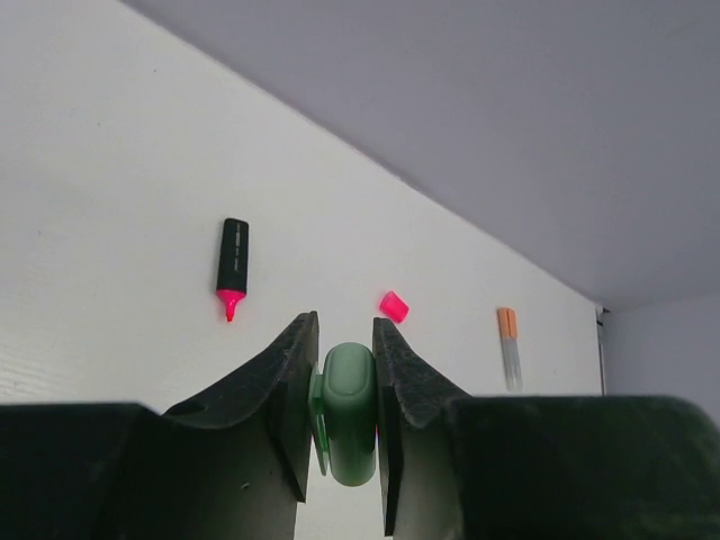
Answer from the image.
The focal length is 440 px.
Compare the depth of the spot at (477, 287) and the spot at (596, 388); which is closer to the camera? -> The spot at (477, 287).
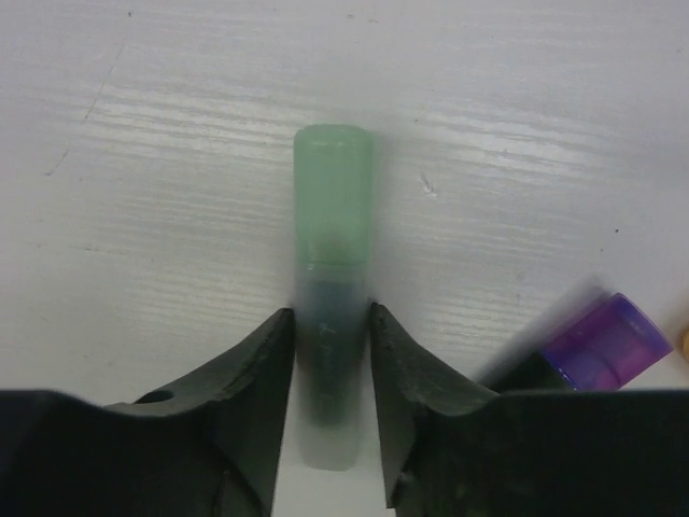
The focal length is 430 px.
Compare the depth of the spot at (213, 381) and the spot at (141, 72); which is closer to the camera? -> The spot at (213, 381).
